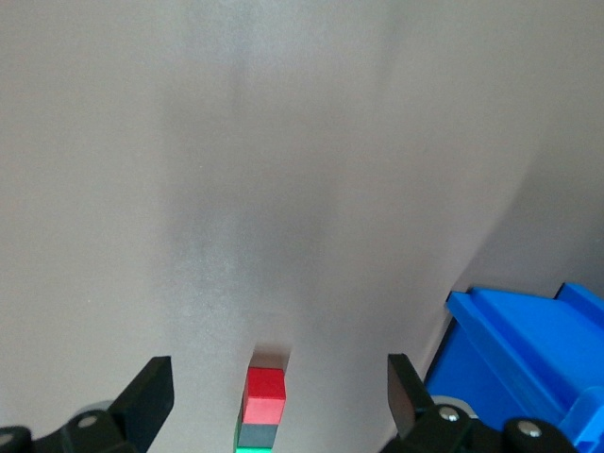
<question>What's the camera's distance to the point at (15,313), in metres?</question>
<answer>0.303 m</answer>
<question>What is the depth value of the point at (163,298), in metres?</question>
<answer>0.313 m</answer>
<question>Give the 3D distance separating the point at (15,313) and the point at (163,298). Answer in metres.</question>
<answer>0.122 m</answer>
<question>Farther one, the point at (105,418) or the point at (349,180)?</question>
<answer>the point at (349,180)</answer>
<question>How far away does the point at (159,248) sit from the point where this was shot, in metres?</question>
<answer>0.294 m</answer>
